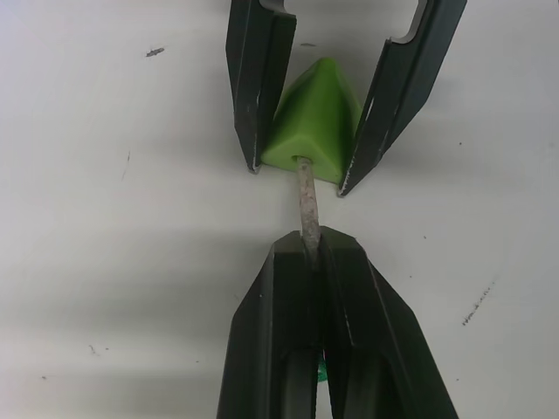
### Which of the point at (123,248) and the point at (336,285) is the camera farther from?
the point at (123,248)

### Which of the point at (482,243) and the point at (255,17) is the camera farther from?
the point at (482,243)

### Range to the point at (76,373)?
approximately 10.5cm

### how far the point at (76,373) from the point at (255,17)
approximately 11.6cm

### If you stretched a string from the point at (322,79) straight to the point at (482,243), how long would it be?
approximately 7.5cm

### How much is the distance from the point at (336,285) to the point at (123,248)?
approximately 7.9cm

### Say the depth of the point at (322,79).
approximately 10.5cm

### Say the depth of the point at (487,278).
approximately 11.0cm

